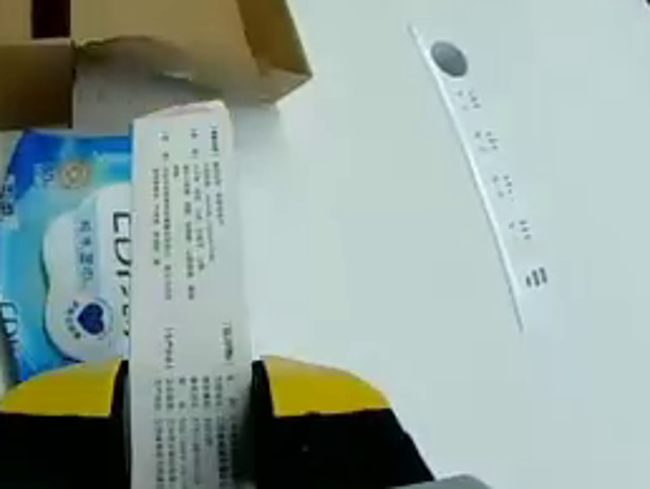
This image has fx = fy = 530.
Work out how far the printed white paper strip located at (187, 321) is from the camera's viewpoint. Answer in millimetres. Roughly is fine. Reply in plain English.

In camera coordinates, the printed white paper strip located at (187, 321) has a depth of 117 mm.

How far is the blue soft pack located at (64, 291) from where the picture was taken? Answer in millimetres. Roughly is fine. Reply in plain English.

The distance between the lens and the blue soft pack located at (64, 291) is 246 mm.

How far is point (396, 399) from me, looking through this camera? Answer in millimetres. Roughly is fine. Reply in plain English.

Point (396, 399) is at a depth of 342 mm.

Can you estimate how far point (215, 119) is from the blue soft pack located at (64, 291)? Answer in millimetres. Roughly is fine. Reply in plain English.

The blue soft pack located at (64, 291) and point (215, 119) sit about 160 mm from each other.

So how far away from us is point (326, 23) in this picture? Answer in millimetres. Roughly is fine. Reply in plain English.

The distance from the camera to point (326, 23) is 423 mm.

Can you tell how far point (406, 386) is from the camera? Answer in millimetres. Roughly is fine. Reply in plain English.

Point (406, 386) is at a depth of 347 mm.

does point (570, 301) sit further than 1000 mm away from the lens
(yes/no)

No.

